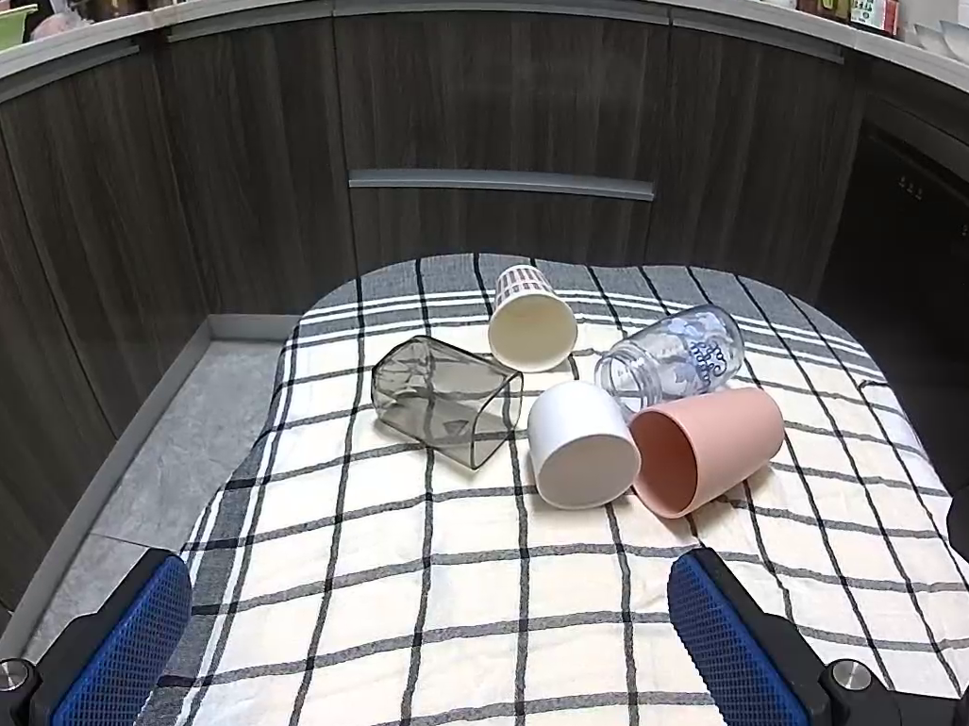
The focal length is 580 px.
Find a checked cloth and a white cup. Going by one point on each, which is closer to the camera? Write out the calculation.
Checked cloth: pixel (437, 693), depth ≈ 27.9 cm
White cup: pixel (578, 448), depth ≈ 34.3 cm
Comparison: 27.9 < 34.3
Closer to the camera: checked cloth
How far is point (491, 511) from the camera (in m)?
0.378
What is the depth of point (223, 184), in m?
1.123
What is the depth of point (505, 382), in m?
0.393
